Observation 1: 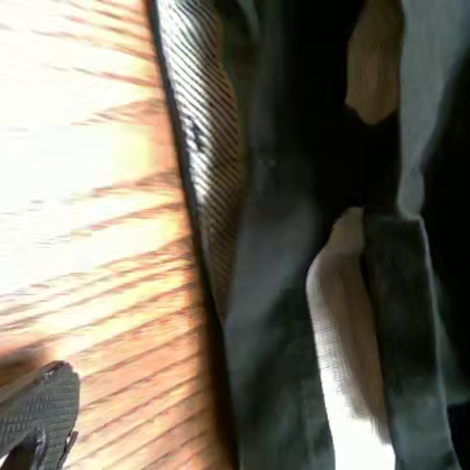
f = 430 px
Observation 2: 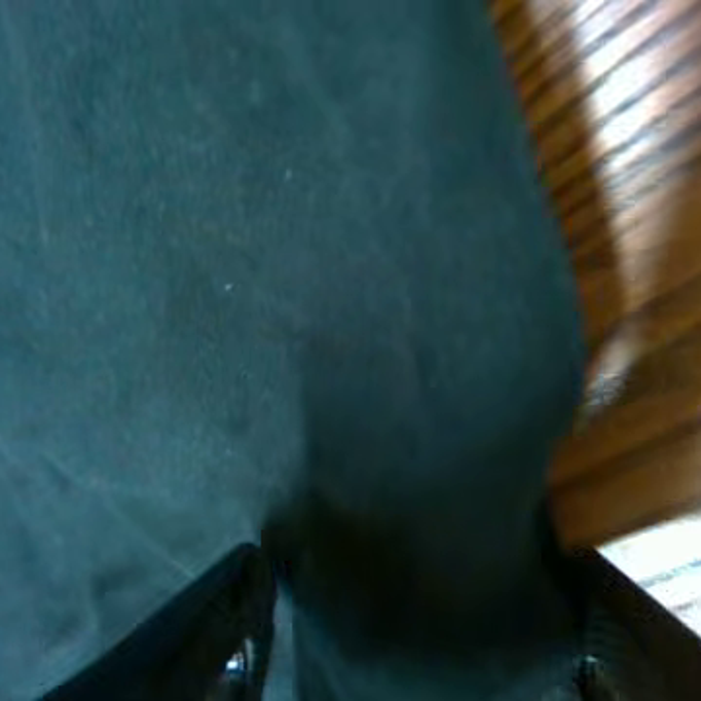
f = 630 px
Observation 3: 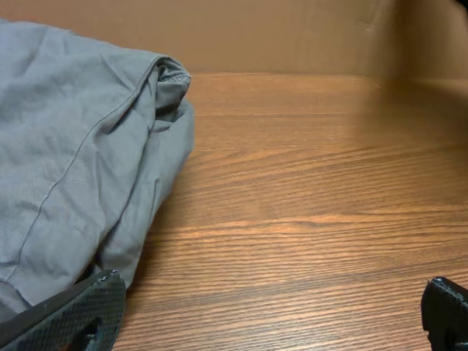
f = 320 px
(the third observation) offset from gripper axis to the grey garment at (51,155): Left: 13.3 cm; up: 0.2 cm.
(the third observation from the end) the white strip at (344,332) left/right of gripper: Right.
